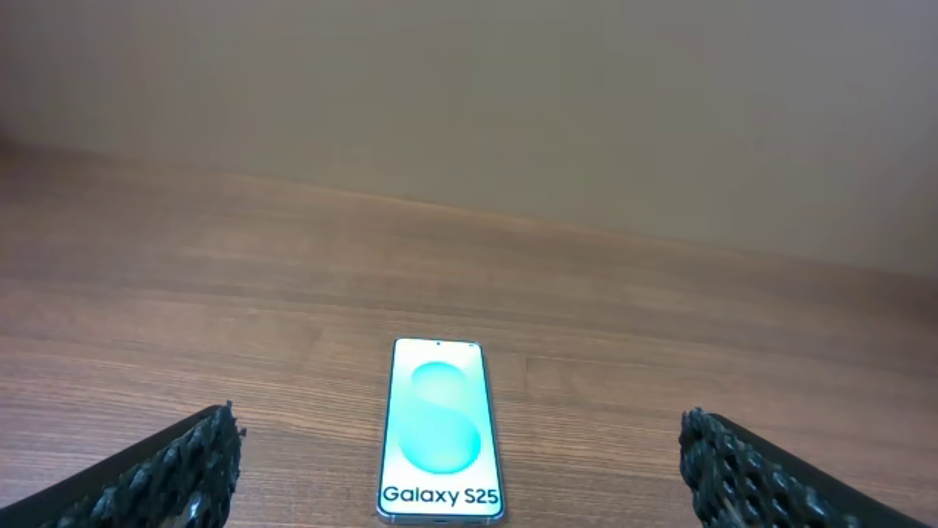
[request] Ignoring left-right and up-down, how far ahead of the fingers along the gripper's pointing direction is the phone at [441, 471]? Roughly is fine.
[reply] The axial distance from the jaws to the phone at [441, 471] is 12 cm.
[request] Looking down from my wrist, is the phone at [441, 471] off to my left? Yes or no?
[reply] Yes.
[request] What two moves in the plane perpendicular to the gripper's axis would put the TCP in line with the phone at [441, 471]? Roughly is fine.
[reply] The sideways and vertical offset from the gripper's axis to the phone at [441, 471] is 2 cm to the left and 16 cm down.
